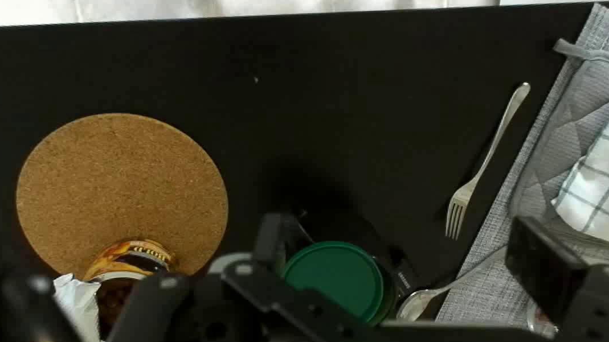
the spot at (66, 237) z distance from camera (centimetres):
40
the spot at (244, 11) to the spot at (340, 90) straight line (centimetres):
11
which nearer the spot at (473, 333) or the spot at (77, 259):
spot at (473, 333)
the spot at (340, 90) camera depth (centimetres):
40
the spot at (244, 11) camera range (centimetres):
37
